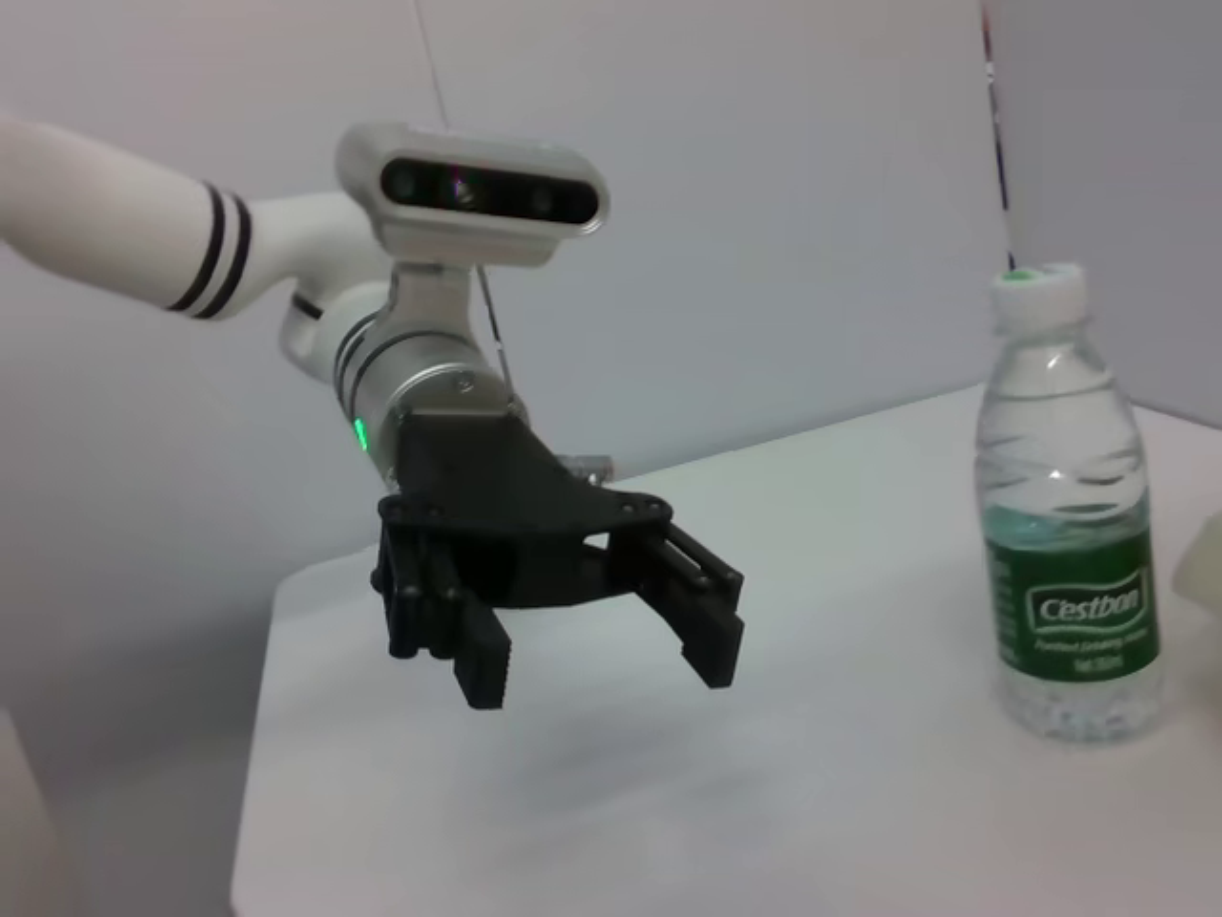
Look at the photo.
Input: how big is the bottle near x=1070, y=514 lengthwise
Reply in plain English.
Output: About 7.0 in.
